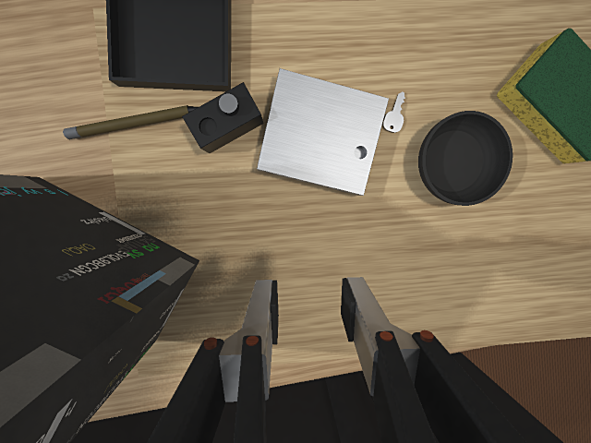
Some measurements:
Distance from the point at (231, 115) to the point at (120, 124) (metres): 0.112 meters
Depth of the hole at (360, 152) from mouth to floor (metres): 0.011 meters
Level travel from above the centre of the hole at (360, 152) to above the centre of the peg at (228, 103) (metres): 0.127 meters
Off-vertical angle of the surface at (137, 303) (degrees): 0 degrees
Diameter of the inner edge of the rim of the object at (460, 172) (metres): 0.085 meters
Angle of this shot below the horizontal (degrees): 84 degrees
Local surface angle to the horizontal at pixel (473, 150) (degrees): 0 degrees
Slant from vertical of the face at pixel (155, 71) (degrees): 90 degrees
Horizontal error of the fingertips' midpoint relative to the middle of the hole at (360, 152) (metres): 0.114 meters
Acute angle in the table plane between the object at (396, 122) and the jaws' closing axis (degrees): 71 degrees
